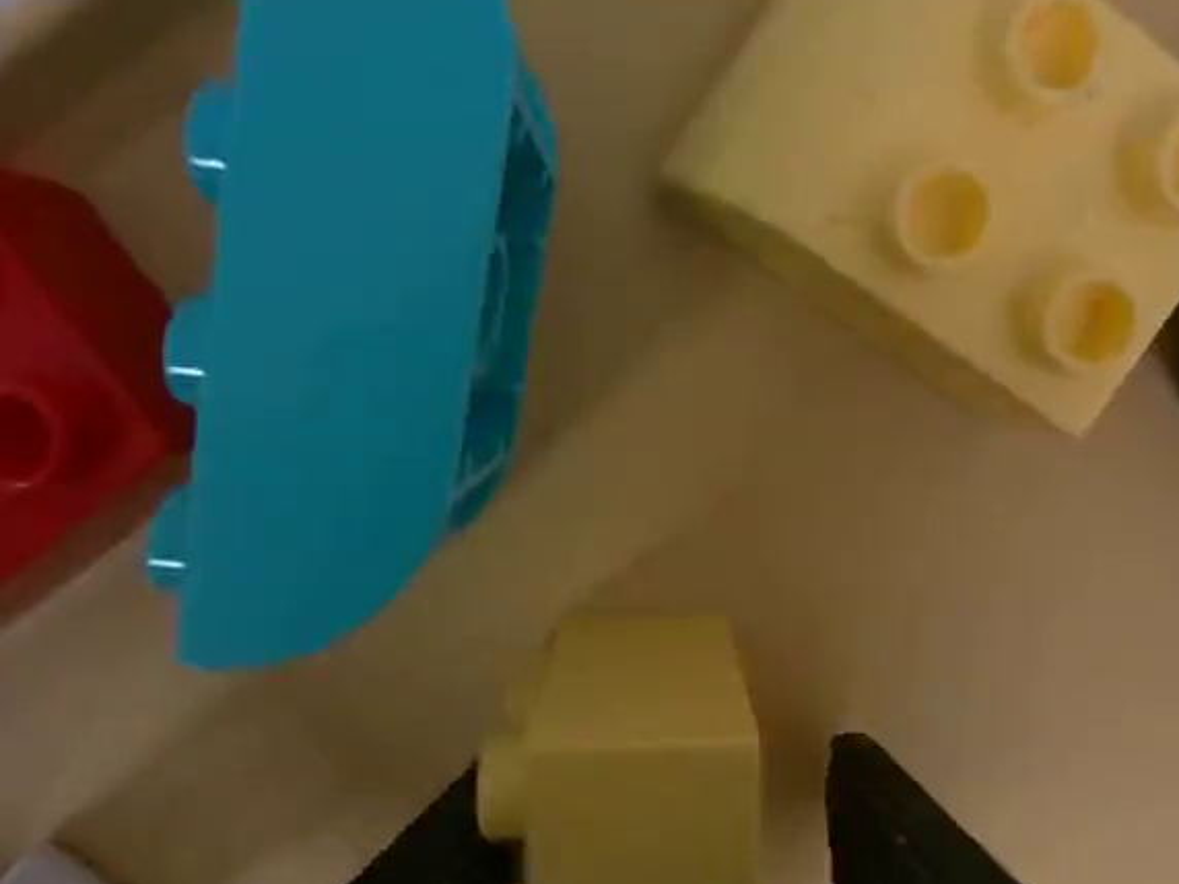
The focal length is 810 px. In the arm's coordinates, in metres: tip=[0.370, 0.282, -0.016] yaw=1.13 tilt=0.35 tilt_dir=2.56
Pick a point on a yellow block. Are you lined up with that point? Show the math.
Yellow block: pixel (642, 814)
Spot straight below the gripper: (681, 783)
Gap right in the picture ≈ -0.004 m
Gap up in the picture ≈ 0.011 m (as if seen from straight overhead; perspective puts the point's pixel below the landing spot)
Picture right, in the arm's axes = (cos(yaw), sin(yaw)) = (cos(1.13), sin(1.13)) = (0.427, 0.904)
Picture up, in the arm's axes = (-sin(yaw), cos(yaw)) = (-0.904, 0.427)
Move = gap right · picture right + gap up · picture up = -0.004 · (0.427, 0.904) + 0.011 · (-0.904, 0.427) = (-0.012, 0.001) m
New position = tip + move = (0.370, 0.282) + (-0.012, 0.001) = (0.358, 0.283) m
Distance to move = √((-0.012)² + 0.001²) = 0.012 m
Lined up (within 0.02 m)? 0.012 < 0.02, so yes
